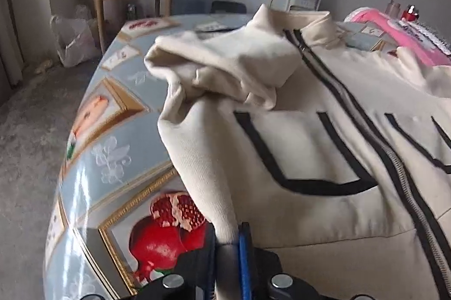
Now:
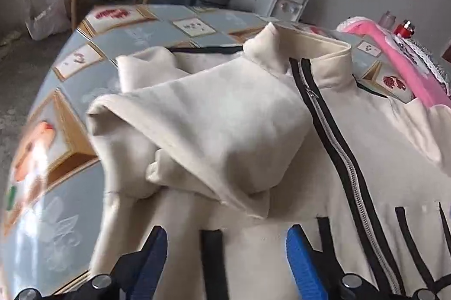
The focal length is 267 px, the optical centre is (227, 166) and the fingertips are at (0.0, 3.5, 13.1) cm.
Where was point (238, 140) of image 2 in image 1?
[247, 54]
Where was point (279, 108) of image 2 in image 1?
[273, 45]
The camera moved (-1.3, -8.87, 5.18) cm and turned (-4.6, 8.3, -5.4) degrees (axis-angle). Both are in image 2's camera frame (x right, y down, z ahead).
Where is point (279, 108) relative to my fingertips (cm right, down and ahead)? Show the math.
In image 1: (273, 45)
Lens distortion: too large to triangulate
Depth ~ 22.1 cm
Right of the camera = (x - centre x) * depth / focal length = (279 - 227) * 22.1 / 267 = 4.3 cm
Down from the camera = (y - centre y) * depth / focal length = (108 - 166) * 22.1 / 267 = -4.8 cm
Offset = (right, down, depth) - fingertips = (4.3, -4.8, 22.1) - (0.0, 3.5, 13.1) = (4.3, -8.3, 9.0) cm
Between the fingers? no
